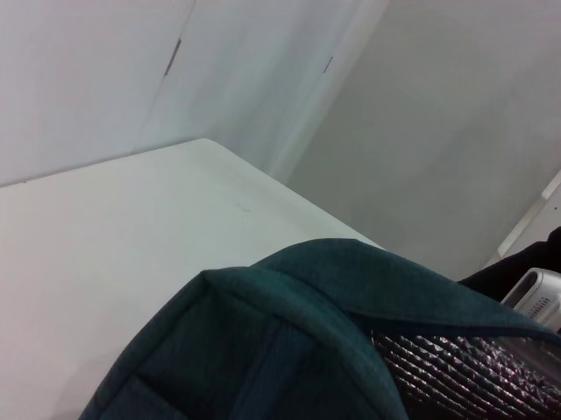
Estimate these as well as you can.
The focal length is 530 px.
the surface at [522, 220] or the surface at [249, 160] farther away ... The surface at [522, 220].
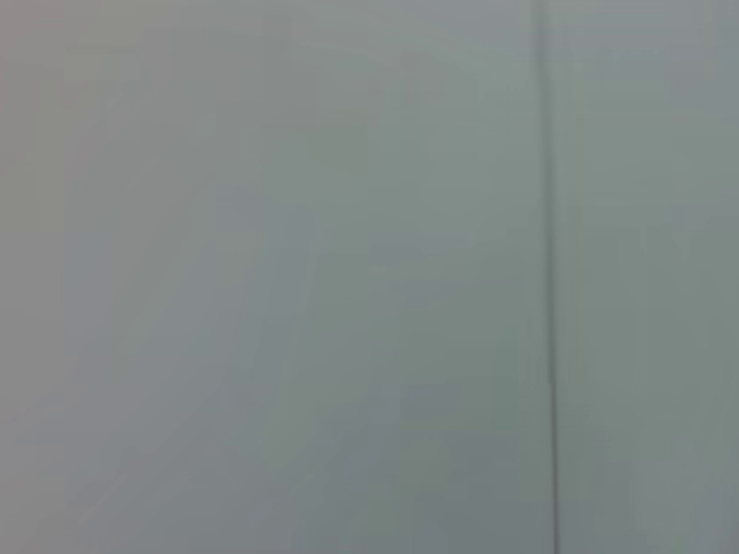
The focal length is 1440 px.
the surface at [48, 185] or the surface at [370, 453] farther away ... The surface at [370, 453].
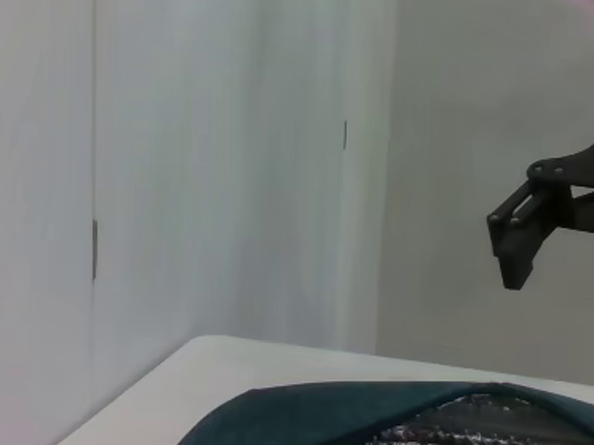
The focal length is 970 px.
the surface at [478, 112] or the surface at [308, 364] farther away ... The surface at [478, 112].
